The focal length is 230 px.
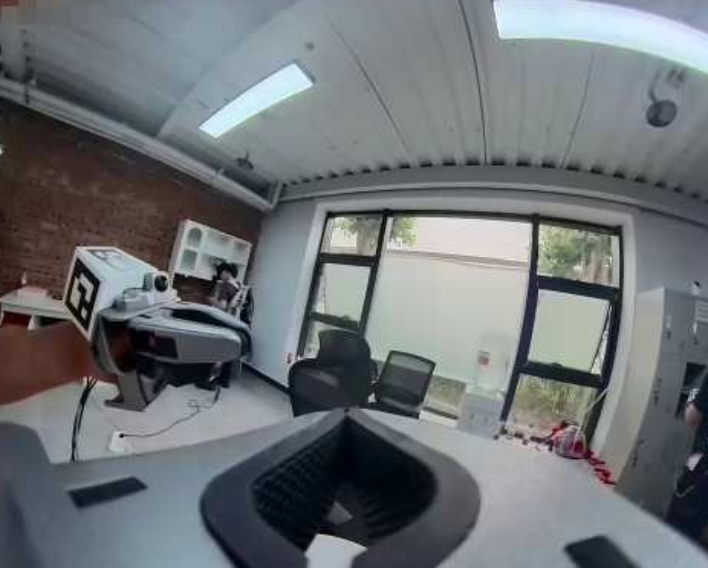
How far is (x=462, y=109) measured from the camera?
148.3 centimetres

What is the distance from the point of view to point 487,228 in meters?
2.37

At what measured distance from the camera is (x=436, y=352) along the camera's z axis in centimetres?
237.4

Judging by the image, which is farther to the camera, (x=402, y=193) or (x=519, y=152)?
(x=402, y=193)

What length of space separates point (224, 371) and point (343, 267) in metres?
2.08

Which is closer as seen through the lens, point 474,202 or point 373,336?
point 474,202

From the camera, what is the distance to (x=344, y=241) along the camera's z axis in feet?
10.70

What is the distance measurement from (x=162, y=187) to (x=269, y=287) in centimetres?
199.8

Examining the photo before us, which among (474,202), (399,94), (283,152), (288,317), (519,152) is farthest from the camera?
(288,317)

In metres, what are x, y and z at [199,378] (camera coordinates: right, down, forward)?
(-0.168, 0.102, 0.211)

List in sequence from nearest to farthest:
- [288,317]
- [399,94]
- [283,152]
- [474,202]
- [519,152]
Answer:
[399,94] < [519,152] < [474,202] < [283,152] < [288,317]

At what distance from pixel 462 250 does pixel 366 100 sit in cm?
178.6

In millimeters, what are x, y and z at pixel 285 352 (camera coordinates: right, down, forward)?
(-935, 933, 2976)

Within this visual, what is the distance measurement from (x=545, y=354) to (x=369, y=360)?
1.92m

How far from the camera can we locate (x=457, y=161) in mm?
2134

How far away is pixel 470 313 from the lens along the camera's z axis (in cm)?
228.9

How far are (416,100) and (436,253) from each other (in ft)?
5.23

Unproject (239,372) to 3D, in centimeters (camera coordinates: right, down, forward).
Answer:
(-159.2, 122.3, 286.3)

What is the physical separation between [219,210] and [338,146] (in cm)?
196.6

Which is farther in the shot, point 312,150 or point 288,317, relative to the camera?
point 288,317

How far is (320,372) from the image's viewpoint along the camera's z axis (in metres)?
1.00

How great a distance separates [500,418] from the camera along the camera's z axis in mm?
1802

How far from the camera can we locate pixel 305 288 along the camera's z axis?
3207 millimetres
